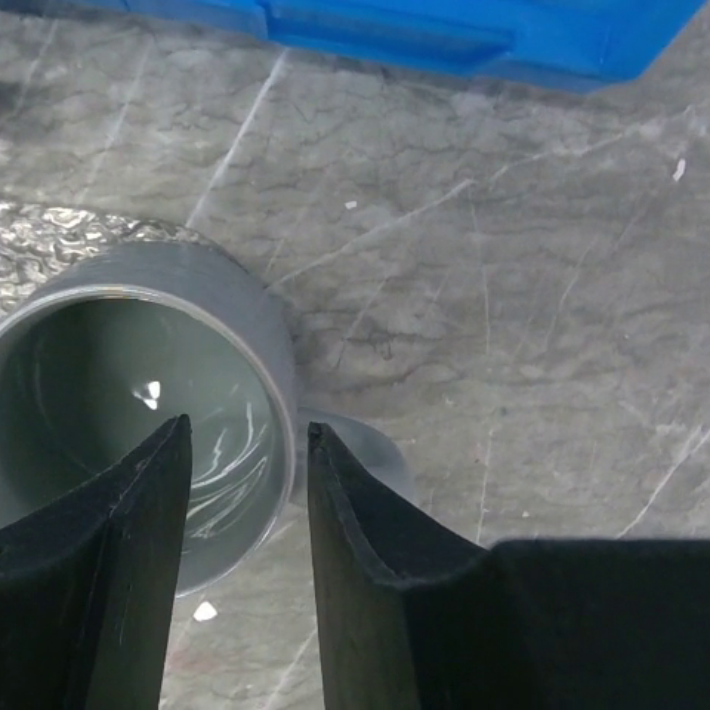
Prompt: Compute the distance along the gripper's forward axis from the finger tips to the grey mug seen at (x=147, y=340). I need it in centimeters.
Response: 6.5

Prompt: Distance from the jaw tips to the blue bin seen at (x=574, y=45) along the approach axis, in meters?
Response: 0.104

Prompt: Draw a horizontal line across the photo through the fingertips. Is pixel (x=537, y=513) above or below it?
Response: below

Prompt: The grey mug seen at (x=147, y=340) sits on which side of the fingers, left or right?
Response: left

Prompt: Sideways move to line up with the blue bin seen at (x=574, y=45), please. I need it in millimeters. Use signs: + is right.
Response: 93

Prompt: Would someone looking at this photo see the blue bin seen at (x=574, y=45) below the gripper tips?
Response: no

